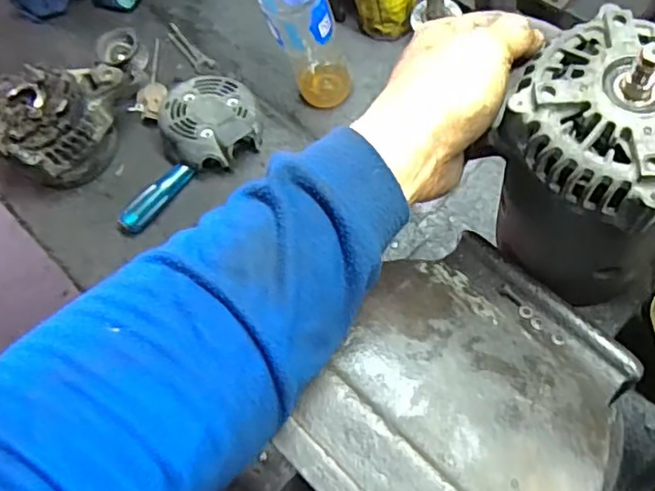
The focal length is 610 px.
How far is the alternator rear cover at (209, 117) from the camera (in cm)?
69.1
